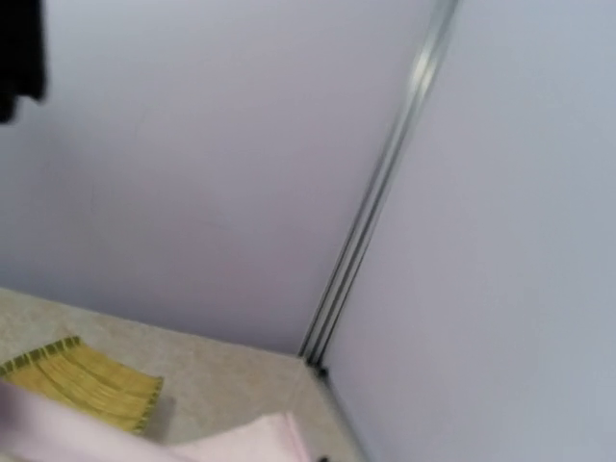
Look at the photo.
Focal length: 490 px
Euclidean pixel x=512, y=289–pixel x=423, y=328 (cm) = 16.0
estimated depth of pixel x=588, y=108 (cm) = 51.0
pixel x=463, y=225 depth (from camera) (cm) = 65.7
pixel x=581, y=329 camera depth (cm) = 44.5
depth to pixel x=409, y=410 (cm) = 63.6
